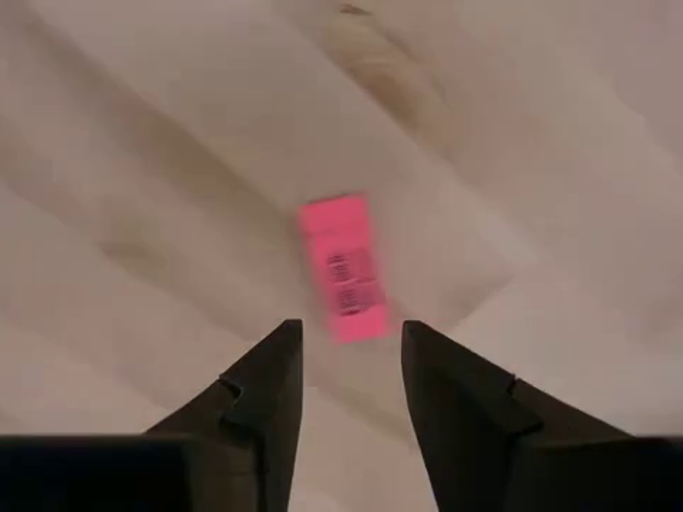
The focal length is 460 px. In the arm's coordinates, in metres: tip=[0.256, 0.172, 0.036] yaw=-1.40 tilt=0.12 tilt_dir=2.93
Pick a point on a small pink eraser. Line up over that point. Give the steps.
Small pink eraser: pixel (335, 218)
Going straight down, the gripper lands at: (353, 256)
Error right in the picture ≈ -0.007 m
Error up in the picture ≈ 0.012 m
Picture right, in the arm's axes = (cos(yaw), sin(yaw)) = (cos(-1.40), sin(-1.40)) = (0.170, -0.985)
Picture up, in the arm's axes = (-sin(yaw), cos(yaw)) = (0.985, 0.170)
Move = error right × picture right + error up × picture up = -0.007 × (0.170, -0.985) + 0.012 × (0.985, 0.170) = (0.011, 0.009) m
Goal = tip + move = (0.256, 0.172) + (0.011, 0.009) = (0.267, 0.181) m
Length of the move = √(0.011² + 0.009²) = 0.014 m
Lined up to begin with (within 0.02 m)? 0.014 < 0.02, so yes
